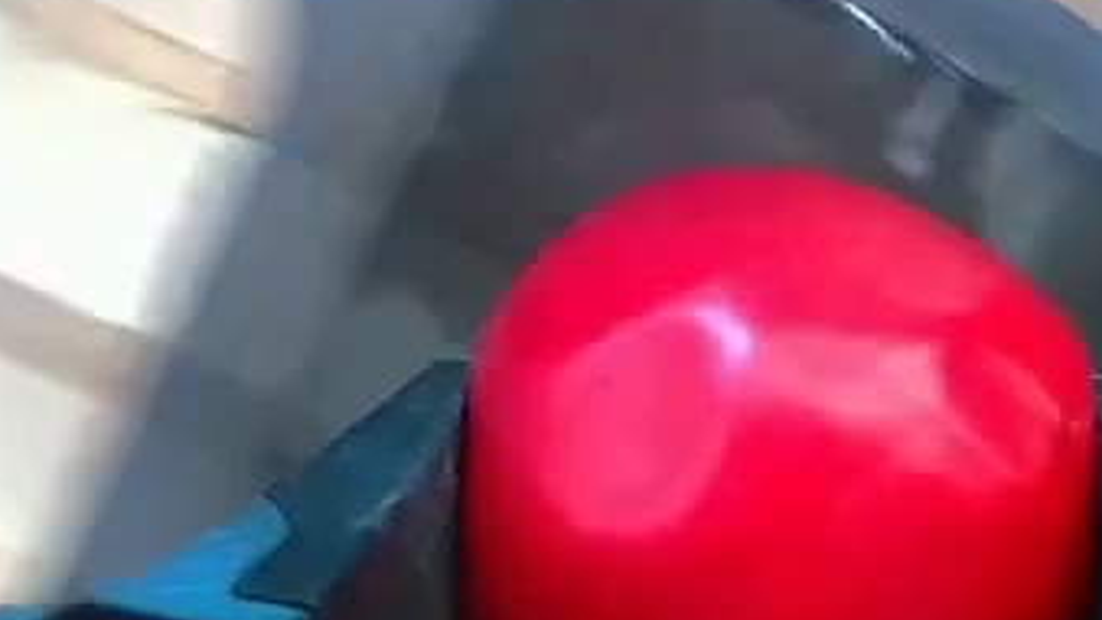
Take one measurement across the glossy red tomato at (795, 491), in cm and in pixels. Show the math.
Real span: about 5.1 cm
Opposite edges: (464, 491), (1090, 491)
Span in pixels = 1090 - 464 = 626 px
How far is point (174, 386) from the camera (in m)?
0.160
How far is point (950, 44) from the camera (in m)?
0.150
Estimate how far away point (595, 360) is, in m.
0.082
